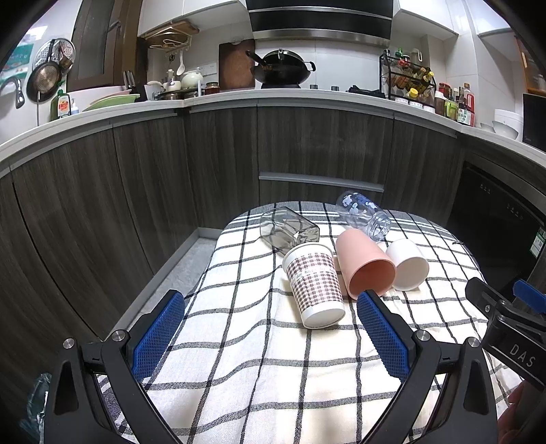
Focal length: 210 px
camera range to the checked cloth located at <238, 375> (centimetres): 16.9
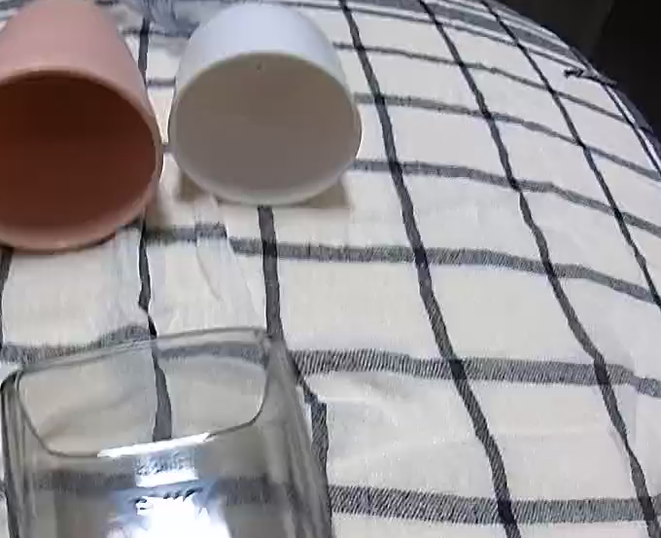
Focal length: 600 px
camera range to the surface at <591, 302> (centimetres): 23.3
